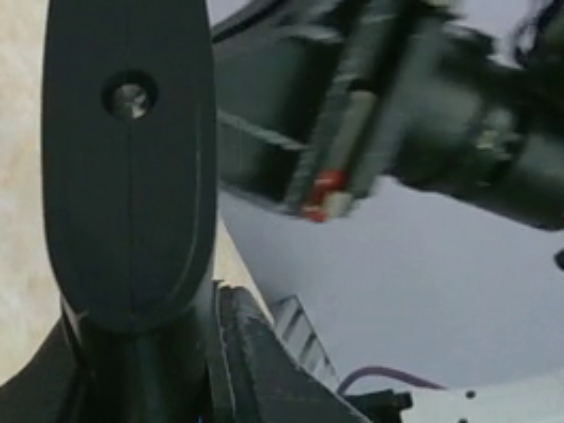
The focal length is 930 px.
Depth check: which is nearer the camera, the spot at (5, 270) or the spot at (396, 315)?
the spot at (5, 270)

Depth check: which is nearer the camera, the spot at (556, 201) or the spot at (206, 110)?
the spot at (206, 110)

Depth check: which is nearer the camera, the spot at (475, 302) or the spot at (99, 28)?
the spot at (99, 28)

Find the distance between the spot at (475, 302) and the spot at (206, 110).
87.0 centimetres

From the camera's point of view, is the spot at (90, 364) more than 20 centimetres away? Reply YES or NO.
NO

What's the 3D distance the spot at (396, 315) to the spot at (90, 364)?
87.0 centimetres

